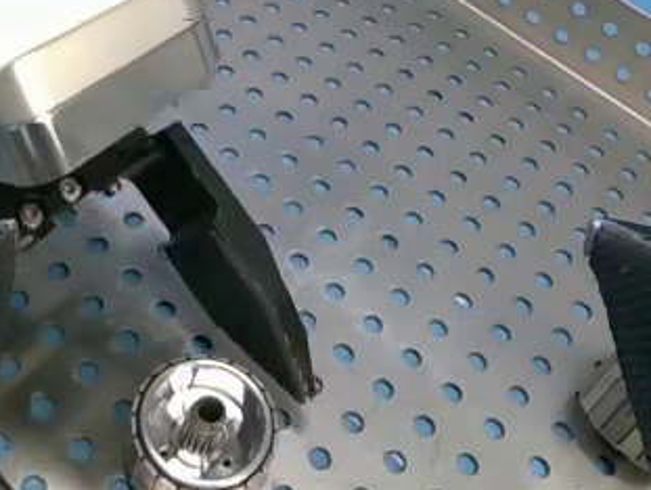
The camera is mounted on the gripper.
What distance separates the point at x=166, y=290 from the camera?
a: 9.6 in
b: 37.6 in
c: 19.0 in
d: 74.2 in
a
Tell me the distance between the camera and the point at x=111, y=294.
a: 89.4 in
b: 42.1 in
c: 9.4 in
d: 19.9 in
c
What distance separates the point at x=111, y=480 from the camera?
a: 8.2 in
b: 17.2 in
a
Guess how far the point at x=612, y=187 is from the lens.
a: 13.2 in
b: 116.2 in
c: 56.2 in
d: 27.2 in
a
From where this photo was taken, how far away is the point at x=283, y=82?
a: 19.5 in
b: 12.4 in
b
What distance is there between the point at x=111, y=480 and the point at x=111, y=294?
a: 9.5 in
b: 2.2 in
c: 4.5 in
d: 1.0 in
b
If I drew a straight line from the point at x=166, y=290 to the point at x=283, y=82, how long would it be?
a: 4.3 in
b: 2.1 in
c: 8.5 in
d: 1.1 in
a
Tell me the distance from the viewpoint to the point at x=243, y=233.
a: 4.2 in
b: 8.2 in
b
